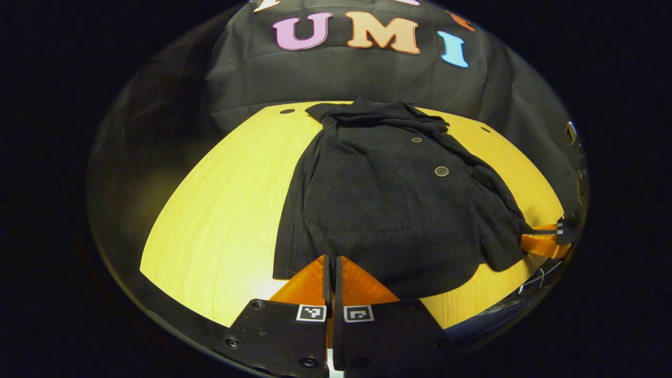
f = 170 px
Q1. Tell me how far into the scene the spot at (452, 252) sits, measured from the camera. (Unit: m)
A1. 0.132

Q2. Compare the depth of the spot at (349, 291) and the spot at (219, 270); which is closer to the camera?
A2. spot at (349, 291)

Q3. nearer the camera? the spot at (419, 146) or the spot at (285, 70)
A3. spot at (419, 146)

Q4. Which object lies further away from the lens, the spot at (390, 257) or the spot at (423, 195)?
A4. spot at (423, 195)

